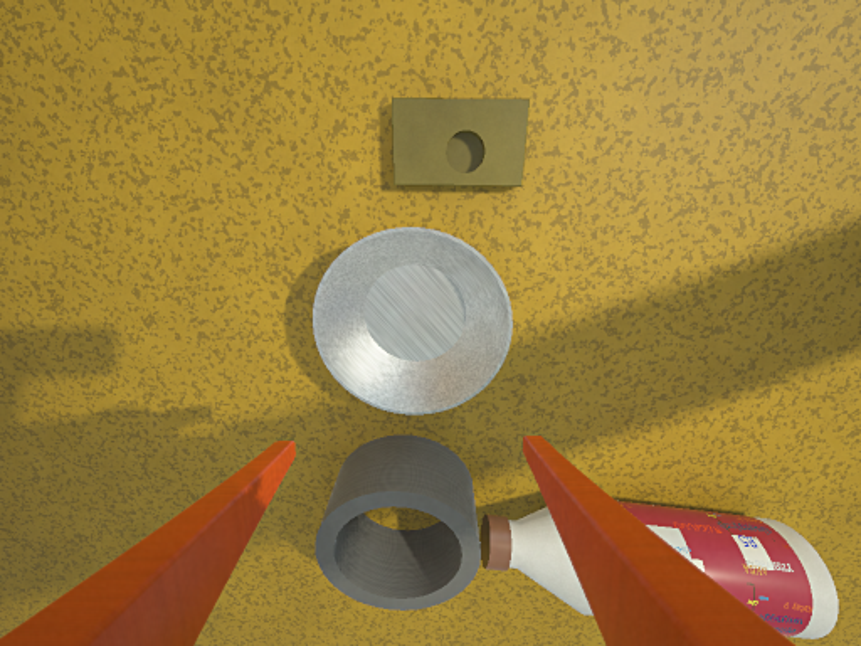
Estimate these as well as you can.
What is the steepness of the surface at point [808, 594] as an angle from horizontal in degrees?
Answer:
35
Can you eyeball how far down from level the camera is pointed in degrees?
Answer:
70
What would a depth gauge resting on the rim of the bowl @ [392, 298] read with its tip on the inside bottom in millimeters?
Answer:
23
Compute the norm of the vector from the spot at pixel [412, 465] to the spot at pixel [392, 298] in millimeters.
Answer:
100
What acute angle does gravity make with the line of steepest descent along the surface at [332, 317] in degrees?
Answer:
40
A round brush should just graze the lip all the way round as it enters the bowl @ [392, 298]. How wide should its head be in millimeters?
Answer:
98
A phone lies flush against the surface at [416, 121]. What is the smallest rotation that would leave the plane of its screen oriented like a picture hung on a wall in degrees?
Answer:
90
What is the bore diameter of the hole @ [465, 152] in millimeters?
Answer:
19
